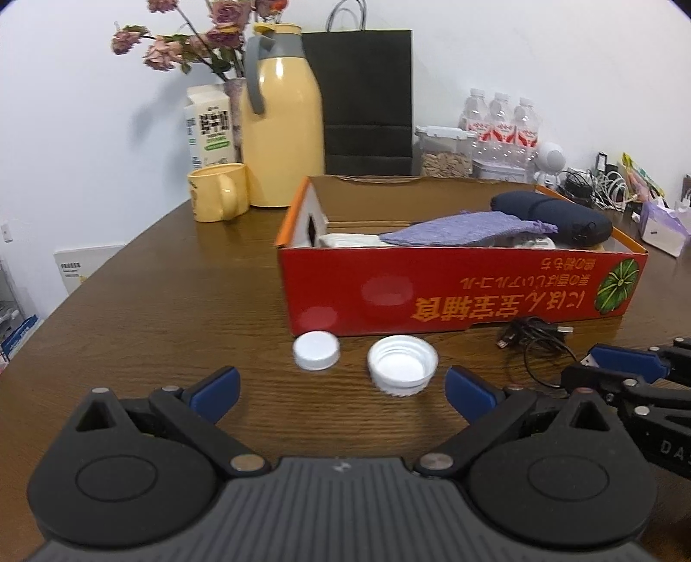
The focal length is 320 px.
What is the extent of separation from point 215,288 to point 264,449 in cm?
18.8

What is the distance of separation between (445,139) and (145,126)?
2.438ft

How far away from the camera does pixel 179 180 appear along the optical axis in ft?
2.432

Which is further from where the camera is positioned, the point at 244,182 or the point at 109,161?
the point at 109,161

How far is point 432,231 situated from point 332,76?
45.7 cm

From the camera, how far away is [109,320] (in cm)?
25.4

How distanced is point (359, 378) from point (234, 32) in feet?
1.868

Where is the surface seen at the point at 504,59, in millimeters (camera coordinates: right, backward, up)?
(382, -549, 544)

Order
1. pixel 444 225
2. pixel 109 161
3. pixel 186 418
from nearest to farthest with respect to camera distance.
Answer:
1. pixel 186 418
2. pixel 444 225
3. pixel 109 161

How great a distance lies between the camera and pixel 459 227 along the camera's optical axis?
10.14 inches

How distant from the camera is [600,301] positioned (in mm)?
224

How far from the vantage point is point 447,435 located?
0.160m

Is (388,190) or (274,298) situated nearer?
(274,298)

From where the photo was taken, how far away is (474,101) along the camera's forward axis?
59.9 cm

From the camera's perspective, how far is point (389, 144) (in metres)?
0.582

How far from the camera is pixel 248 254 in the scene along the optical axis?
1.185ft

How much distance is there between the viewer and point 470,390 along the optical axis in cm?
11.3

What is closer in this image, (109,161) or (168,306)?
(168,306)

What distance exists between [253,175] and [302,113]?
128 mm

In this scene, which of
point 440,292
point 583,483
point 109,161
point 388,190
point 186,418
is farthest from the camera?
point 109,161

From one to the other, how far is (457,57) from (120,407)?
32.06 inches

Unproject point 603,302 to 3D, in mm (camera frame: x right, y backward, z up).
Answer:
(238, -224, -12)

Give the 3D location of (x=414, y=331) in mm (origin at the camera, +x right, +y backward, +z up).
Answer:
(52, -231, -31)
